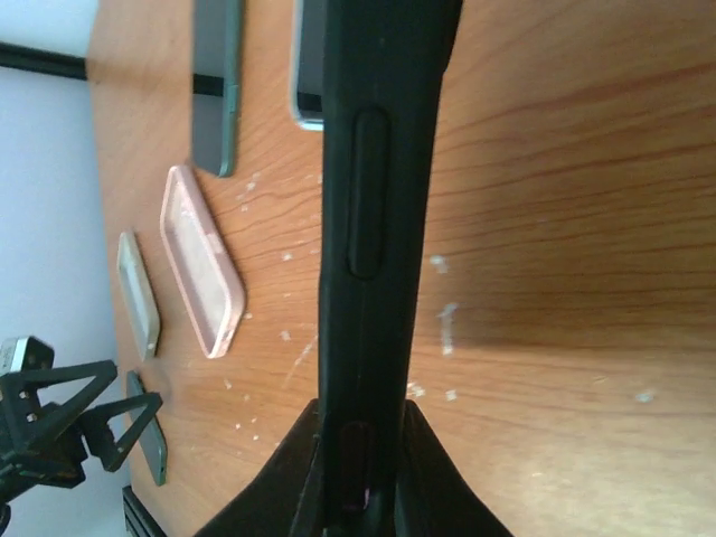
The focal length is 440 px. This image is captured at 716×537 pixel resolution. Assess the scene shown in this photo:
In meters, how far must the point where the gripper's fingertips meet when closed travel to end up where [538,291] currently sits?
0.07

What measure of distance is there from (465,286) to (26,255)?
0.78 meters

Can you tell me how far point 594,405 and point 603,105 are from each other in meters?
0.08

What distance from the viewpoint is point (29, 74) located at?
71.8cm

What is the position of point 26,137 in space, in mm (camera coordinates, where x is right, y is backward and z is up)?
(-541, -706, 211)

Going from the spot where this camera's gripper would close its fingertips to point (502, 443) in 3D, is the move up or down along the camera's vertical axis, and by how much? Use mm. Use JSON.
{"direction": "down", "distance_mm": 26}

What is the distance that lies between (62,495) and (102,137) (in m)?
0.56

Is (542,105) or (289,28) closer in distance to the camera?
(542,105)

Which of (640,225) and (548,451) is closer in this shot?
(640,225)

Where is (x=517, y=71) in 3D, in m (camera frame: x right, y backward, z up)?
(0.048, -0.130, 0.058)

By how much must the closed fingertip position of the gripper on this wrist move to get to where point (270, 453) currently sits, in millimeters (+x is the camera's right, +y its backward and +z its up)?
(-58, -185, -88)

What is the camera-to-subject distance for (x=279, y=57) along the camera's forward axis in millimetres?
235

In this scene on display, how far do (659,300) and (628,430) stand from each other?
3.6cm

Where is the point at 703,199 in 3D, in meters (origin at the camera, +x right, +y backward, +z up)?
(0.078, -0.097, 0.015)

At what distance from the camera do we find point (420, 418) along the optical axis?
0.266 feet

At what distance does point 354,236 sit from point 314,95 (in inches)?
6.00

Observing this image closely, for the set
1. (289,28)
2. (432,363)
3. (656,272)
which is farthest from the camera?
(289,28)

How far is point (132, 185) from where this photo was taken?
0.52 m

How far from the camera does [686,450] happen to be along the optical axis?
10.4 centimetres

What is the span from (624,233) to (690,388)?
4.0 centimetres

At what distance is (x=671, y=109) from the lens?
0.331 ft

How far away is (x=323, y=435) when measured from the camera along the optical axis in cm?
6.9

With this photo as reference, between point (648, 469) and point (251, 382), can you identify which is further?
point (251, 382)

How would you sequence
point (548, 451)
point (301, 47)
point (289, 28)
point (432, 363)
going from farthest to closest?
point (289, 28), point (301, 47), point (432, 363), point (548, 451)

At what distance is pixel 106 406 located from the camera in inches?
17.12

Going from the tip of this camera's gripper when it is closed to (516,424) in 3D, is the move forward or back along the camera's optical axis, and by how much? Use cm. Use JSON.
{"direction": "forward", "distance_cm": 4.4}

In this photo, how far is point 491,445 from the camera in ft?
0.48
